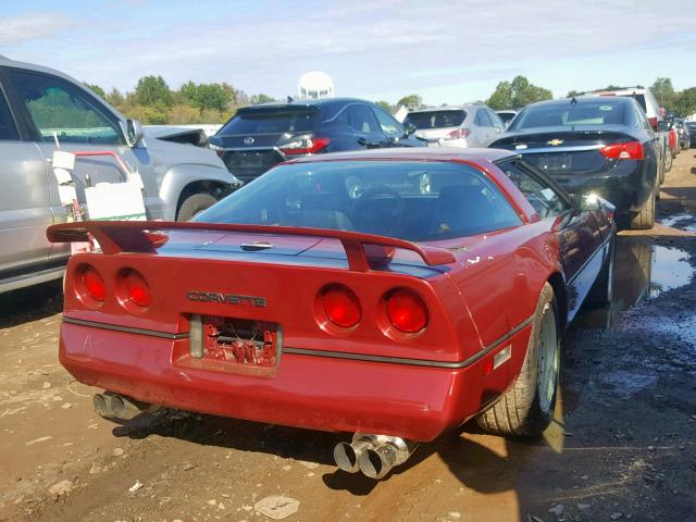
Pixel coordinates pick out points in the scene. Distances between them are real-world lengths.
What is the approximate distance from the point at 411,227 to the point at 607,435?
134 cm

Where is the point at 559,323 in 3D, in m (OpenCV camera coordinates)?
(1.07, 0.32, 3.73)

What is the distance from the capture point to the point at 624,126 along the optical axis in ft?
26.7

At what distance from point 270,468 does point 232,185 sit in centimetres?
472

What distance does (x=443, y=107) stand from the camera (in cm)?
1523

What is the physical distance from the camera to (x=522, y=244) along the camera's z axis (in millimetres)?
3328

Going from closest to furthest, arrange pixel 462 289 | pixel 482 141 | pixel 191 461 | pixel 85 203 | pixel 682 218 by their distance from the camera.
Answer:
pixel 462 289 → pixel 191 461 → pixel 85 203 → pixel 682 218 → pixel 482 141

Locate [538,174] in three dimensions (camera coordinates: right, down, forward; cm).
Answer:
(120, -54, 463)

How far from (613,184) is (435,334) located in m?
5.64

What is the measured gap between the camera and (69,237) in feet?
10.6

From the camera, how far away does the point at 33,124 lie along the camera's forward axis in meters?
5.57

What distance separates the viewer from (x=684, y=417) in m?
3.61

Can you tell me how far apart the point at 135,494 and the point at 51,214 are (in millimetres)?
3156

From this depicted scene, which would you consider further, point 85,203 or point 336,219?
point 85,203

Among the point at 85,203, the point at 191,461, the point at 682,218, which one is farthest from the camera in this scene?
the point at 682,218

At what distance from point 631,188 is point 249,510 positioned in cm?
602

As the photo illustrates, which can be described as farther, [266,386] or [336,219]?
[336,219]

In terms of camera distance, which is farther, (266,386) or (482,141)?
(482,141)

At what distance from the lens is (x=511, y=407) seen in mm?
3172

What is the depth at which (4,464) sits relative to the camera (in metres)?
3.40

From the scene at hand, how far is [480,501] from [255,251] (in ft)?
4.33

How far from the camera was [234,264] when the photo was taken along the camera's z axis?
2.75 metres

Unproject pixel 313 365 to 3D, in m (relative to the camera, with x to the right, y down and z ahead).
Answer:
(-0.12, 0.38, 2.66)
